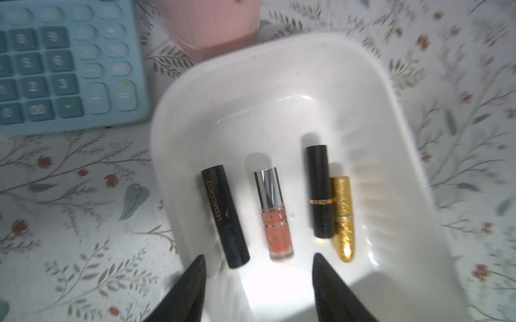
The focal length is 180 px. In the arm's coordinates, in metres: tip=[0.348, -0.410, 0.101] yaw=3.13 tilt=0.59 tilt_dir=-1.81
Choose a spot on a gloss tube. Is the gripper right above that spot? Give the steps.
Gloss tube: pixel (214, 175)
Where the gripper would land: (246, 228)
Error right in the image: about -0.029 m
Error up in the image: about 0.046 m
Image right, in the arm's axes = (cos(yaw), sin(yaw)) = (cos(3.13), sin(3.13)) = (-1.000, 0.012)
Image up, in the arm's axes = (-sin(yaw), cos(yaw)) = (-0.012, -1.000)
Move = error right * image right + error up * image up = -0.029 * (-1.000, 0.012) + 0.046 * (-0.012, -1.000) = (0.028, -0.046) m
Target = tip + move = (0.348, -0.410) + (0.028, -0.046) = (0.376, -0.456) m
Distance to move = sqrt(0.028^2 + (-0.046)^2) = 0.054 m
Lined up (within 0.02 m)? 0.054 >= 0.02, so no
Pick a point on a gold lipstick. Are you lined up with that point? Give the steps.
Gold lipstick: pixel (343, 205)
Where the gripper would land: (246, 228)
Error right in the image: about 0.084 m
Error up in the image: about 0.020 m
Image right, in the arm's axes = (cos(yaw), sin(yaw)) = (cos(3.13), sin(3.13)) = (-1.000, 0.012)
Image up, in the arm's axes = (-sin(yaw), cos(yaw)) = (-0.012, -1.000)
Move = error right * image right + error up * image up = 0.084 * (-1.000, 0.012) + 0.020 * (-0.012, -1.000) = (-0.084, -0.019) m
Target = tip + move = (0.348, -0.410) + (-0.084, -0.019) = (0.264, -0.429) m
Distance to move = sqrt((-0.084)^2 + (-0.019)^2) = 0.086 m
Lined up (within 0.02 m)? 0.086 >= 0.02, so no
